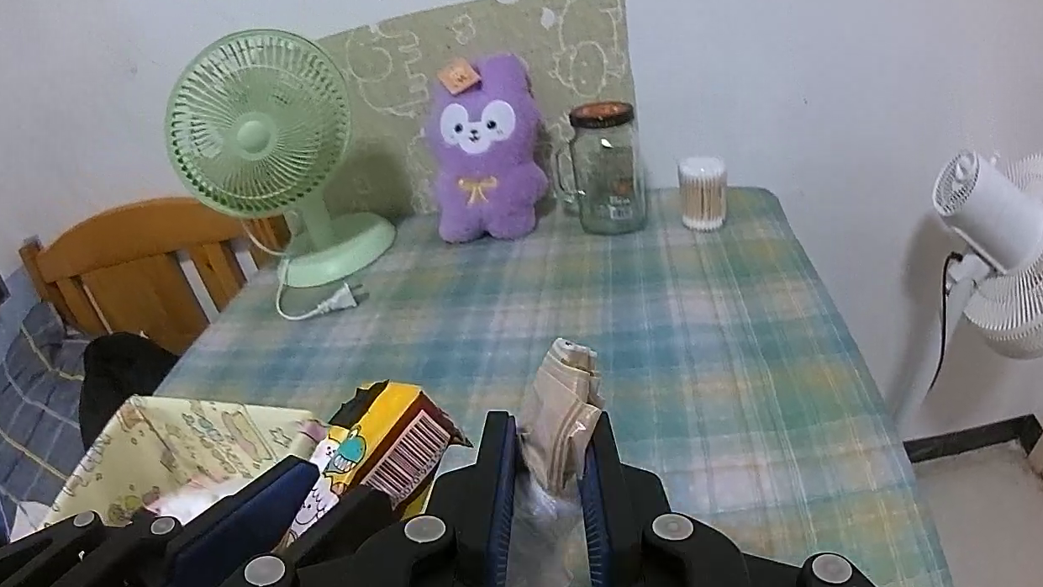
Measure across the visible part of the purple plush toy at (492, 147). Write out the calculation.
Actual size ≈ 12.1 cm
Edges: (434, 156), (534, 142)
Size in the image = √((534 − 434)² + (156 − 142)²) = 101 px
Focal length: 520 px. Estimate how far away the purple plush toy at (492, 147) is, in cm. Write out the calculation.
Depth = focal length × actual size ÷ size in the image = 520 × 12.1 ÷ 101 = 62.3 cm
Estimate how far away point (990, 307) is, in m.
0.49
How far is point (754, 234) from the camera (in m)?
0.55
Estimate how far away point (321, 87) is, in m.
0.48
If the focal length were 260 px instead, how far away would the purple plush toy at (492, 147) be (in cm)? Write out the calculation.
Depth = focal length × actual size ÷ size in the image = 260 × 12.1 ÷ 101 = 31.1 cm
